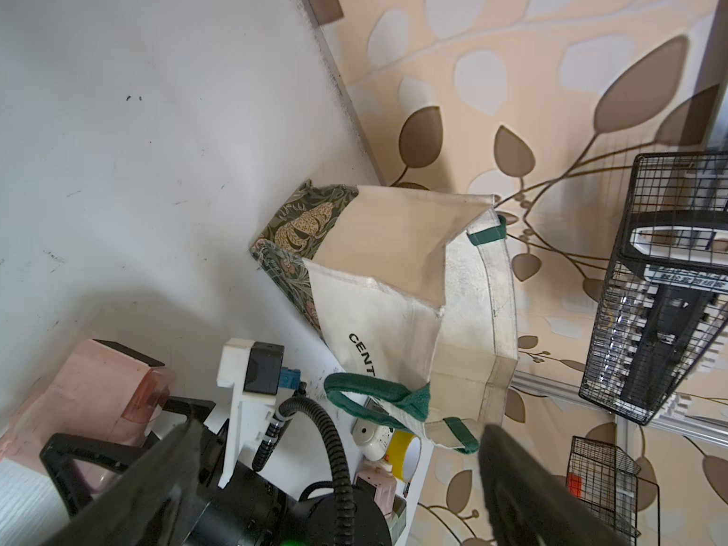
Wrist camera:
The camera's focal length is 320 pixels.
Q1. In the left-right direction, how far is the bag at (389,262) from the fingers? Use a full sentence.
A1. I need to move sideways to line up with the bag, and the move is 4.4 centimeters to the right.

Q2. fingertips to the bag, forward component along the tool axis only? Use a full sentence.
A2. In the gripper's forward direction, the gap from the tips to the bag measures 18.4 centimeters.

